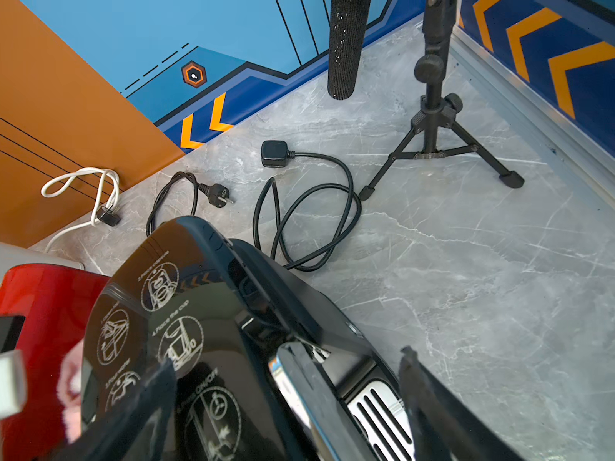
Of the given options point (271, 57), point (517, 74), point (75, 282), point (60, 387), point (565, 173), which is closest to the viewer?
point (60, 387)

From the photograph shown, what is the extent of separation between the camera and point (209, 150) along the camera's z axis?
0.546 m

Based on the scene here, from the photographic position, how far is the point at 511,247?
0.296 meters

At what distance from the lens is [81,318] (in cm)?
28.1

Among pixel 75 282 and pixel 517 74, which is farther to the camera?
pixel 517 74

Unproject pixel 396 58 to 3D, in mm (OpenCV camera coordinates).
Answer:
(154, -282, 461)

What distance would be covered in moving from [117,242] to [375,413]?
0.575 metres

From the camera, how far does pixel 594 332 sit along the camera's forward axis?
251 millimetres

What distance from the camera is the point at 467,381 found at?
26.5cm

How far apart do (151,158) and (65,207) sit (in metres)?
0.282

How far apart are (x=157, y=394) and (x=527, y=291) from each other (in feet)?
1.088

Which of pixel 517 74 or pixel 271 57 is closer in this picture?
pixel 517 74

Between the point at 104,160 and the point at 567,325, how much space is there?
31.35 inches

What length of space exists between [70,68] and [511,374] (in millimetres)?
720

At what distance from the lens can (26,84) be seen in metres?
0.403

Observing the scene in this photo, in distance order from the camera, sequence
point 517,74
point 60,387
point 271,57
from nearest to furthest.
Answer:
point 60,387
point 517,74
point 271,57

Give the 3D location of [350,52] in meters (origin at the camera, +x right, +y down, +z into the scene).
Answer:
(0.050, -0.196, 0.307)

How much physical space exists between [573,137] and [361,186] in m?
0.262

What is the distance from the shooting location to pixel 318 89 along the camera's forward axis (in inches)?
19.69

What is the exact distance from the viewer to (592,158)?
0.332 metres

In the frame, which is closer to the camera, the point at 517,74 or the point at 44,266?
the point at 44,266

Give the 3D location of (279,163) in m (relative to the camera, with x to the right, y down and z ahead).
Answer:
(-0.049, -0.106, 0.432)

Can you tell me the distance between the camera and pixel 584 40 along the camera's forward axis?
319 mm
